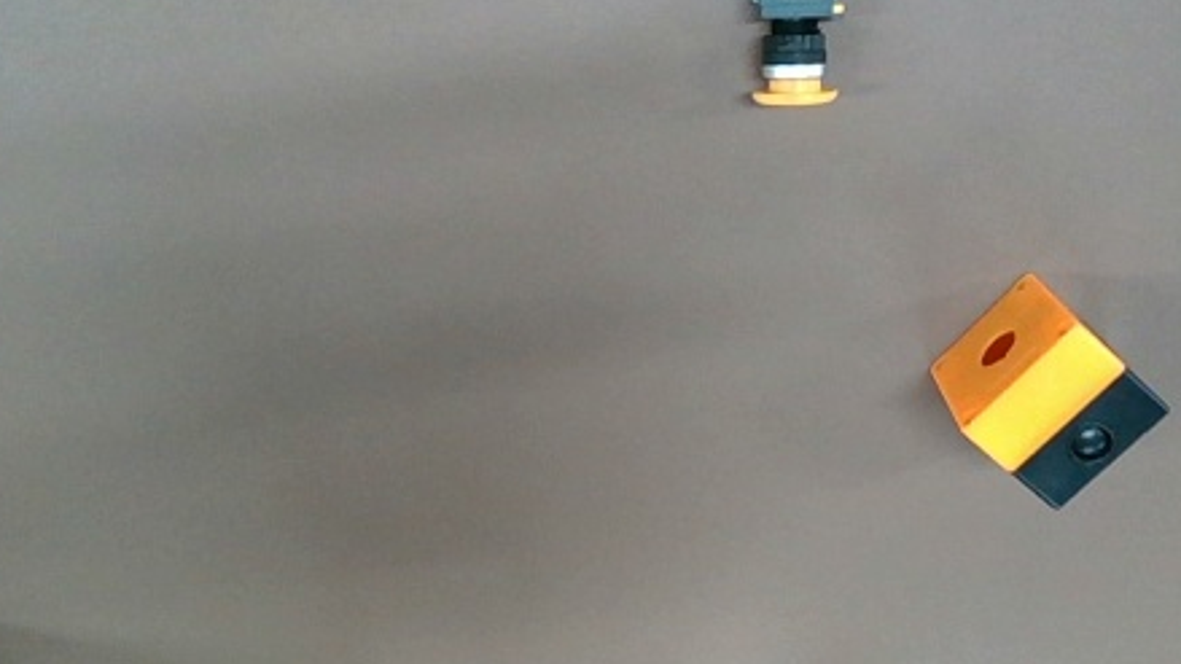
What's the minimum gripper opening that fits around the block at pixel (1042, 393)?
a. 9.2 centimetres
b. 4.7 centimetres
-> a.
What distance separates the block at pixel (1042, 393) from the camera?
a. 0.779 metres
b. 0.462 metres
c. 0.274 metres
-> b.
